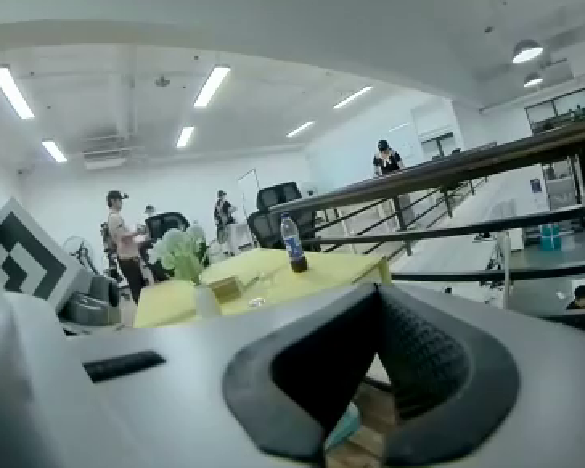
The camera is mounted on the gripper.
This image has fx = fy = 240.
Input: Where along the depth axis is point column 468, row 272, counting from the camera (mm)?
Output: 726 millimetres
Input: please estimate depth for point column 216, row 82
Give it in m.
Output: 3.12 metres
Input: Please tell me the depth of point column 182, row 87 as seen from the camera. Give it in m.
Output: 3.30 metres
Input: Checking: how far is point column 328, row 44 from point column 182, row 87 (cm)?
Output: 255 centimetres
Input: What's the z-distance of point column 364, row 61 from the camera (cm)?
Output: 200 centimetres
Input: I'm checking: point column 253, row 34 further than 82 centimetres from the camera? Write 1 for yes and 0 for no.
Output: 1
